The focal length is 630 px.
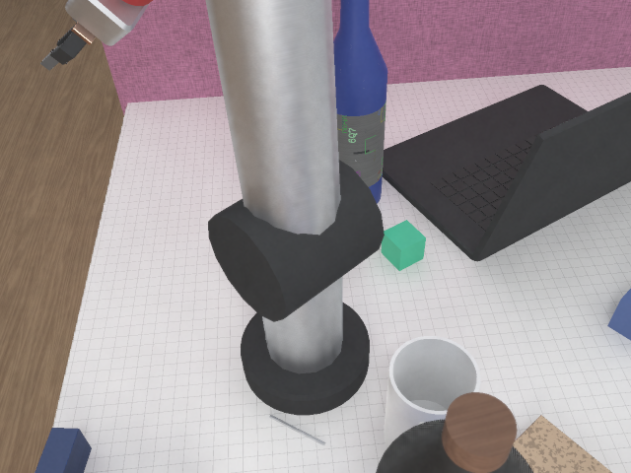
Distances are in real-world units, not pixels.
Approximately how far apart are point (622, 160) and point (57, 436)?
679 millimetres

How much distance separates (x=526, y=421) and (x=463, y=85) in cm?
59.6

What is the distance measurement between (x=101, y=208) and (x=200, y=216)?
1.241 m

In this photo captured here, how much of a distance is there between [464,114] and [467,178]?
0.554ft

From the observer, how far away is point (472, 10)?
0.946m

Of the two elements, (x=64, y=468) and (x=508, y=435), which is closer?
(x=508, y=435)

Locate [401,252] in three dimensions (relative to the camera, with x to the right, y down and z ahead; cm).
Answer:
(9.9, 1.9, 71.8)

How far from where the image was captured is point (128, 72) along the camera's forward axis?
97.4 centimetres

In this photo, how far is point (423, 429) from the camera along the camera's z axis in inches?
12.68

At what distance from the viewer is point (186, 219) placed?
32.13 inches

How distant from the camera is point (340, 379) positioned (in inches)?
23.63

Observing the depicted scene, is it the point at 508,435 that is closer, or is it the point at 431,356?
the point at 508,435

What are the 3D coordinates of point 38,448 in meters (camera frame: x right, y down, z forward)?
(-0.613, 0.471, 1.396)

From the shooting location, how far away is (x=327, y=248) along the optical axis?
483 mm

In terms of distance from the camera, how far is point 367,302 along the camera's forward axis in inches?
27.94

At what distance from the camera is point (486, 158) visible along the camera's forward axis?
0.863 metres

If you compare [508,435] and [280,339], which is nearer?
[508,435]
